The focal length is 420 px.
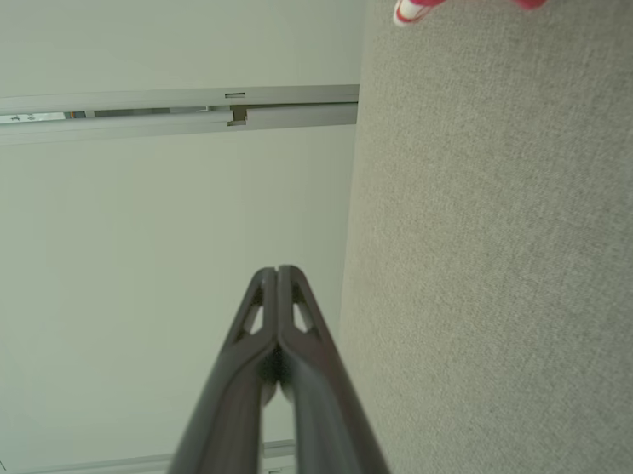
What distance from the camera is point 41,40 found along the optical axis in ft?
2.049

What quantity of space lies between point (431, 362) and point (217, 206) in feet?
2.064

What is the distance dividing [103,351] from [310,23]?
2.755ft

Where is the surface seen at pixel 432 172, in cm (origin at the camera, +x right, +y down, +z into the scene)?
(7.1, -4.0, 27.2)

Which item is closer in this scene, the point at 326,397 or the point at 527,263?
the point at 326,397

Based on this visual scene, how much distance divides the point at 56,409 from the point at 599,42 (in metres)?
1.265

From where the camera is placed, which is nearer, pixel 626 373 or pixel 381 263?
pixel 626 373

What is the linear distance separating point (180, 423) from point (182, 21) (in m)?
0.984

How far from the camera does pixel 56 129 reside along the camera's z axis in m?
0.682

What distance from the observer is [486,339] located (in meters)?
0.231

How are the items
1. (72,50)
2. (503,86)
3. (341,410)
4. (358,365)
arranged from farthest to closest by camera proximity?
(72,50) → (358,365) → (503,86) → (341,410)

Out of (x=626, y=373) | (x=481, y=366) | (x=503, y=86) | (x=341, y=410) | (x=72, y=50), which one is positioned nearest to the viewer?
(x=341, y=410)

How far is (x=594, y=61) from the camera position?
0.159 meters

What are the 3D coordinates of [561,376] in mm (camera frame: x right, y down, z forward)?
(102, 58, 186)

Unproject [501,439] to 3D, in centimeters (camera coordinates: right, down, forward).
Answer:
(9.5, 10.5, 22.6)

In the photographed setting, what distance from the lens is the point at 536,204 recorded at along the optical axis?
0.191m

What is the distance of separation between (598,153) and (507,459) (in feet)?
0.513

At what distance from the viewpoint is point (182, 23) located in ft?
2.181

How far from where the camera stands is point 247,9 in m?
0.679

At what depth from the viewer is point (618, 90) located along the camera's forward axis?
0.498ft

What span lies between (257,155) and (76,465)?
1.072 m

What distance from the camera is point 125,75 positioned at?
0.683 m

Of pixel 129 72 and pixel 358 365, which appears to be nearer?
pixel 358 365
